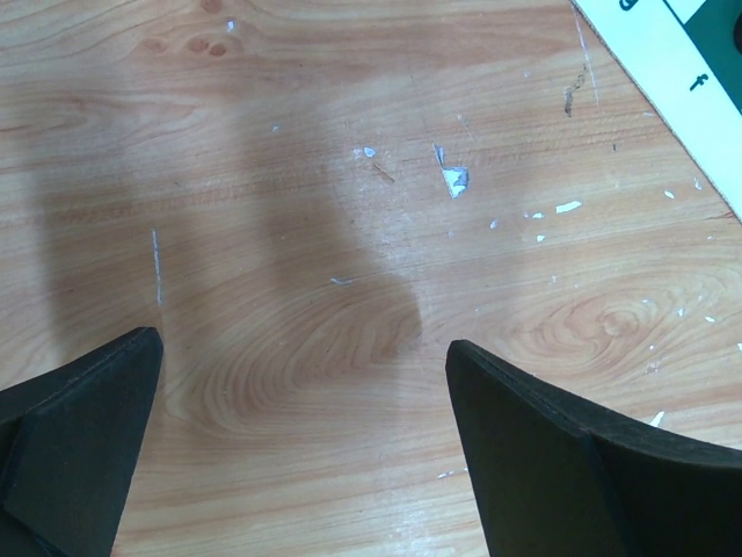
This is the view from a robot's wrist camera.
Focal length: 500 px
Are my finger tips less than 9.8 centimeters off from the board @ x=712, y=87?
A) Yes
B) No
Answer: B
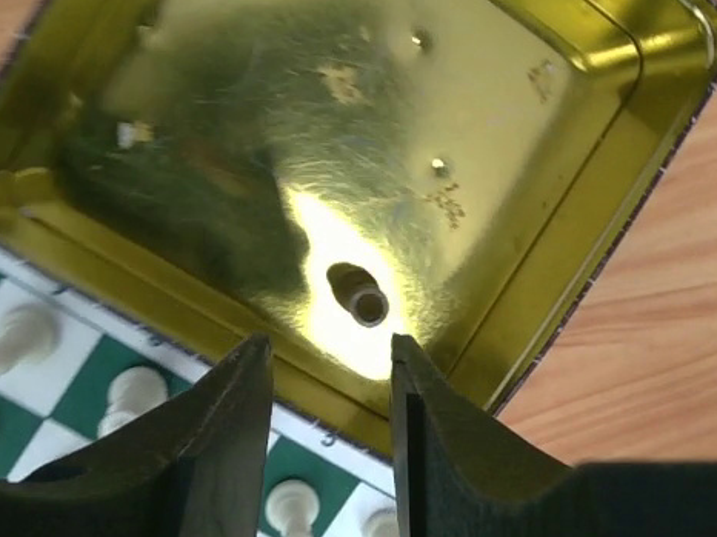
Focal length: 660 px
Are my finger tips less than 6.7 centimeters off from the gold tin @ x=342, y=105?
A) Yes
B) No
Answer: B
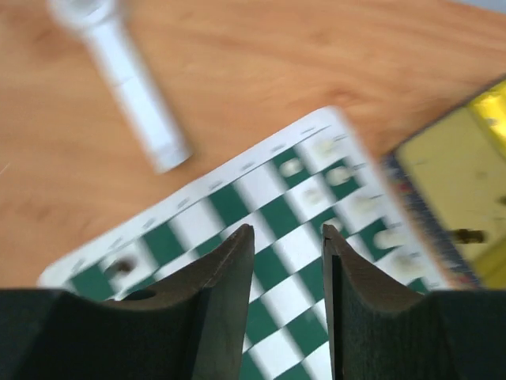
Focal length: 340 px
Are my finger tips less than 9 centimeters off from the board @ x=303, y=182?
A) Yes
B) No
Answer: B
